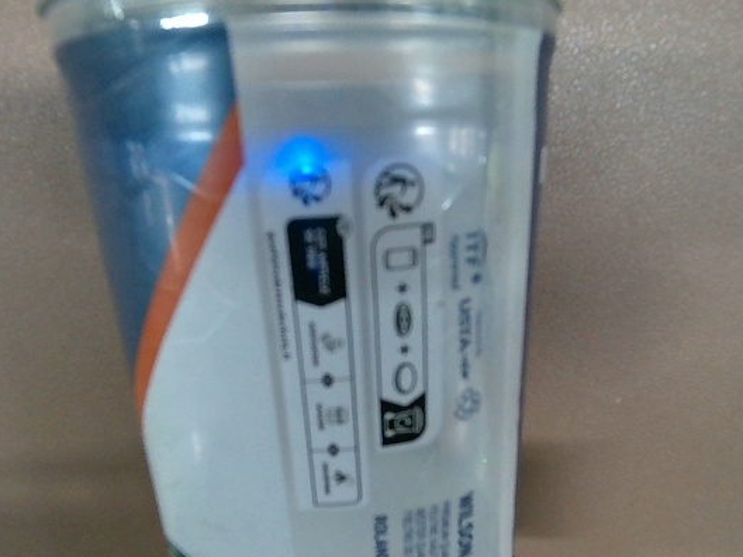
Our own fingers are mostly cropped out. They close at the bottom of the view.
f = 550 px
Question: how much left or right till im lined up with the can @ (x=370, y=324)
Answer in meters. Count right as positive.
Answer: 0.006

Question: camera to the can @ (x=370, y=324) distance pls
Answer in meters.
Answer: 0.072

